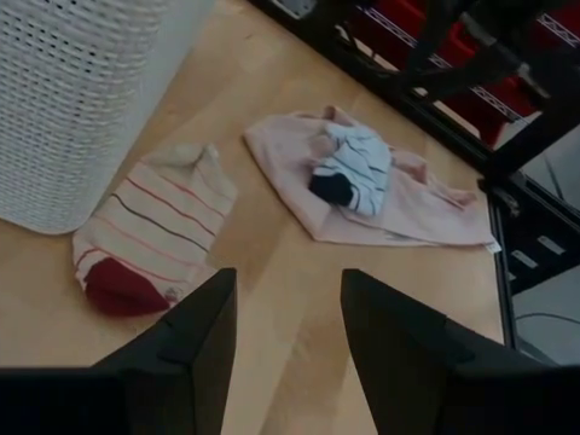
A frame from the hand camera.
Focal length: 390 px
Q: From where the camera sits, does the spot at x=550, y=301 lie nearer than the spot at x=579, y=227?
A: No
Q: Is the spot at x=193, y=164 nearer than 60cm to the camera or not?
A: Yes
Q: please estimate depth for the spot at x=157, y=334
Measure in cm. A rough figure will do. Leave out the unit.
A: 7
Q: Tell me the distance between the spot at x=309, y=128 and the spot at x=195, y=100. Measure in cm. A rough figure will do. Leave out the unit.
A: 13
Q: Let me check the distance from the spot at x=245, y=83 to the spot at x=193, y=164. Measure in cm. A rough figure will do. Leave out the unit.
A: 18
Q: depth of the spot at x=309, y=128
Measure in cm. A rough figure will do. Leave out the unit.
A: 44
Q: Which has the larger distance to the camera, the spot at x=245, y=83 or the spot at x=195, y=100?
A: spot at x=245, y=83
Q: Next, the distance between the spot at x=579, y=227 and the spot at x=550, y=301. Measure in cm. A rough figure will do. Leave out the unit.
A: 192
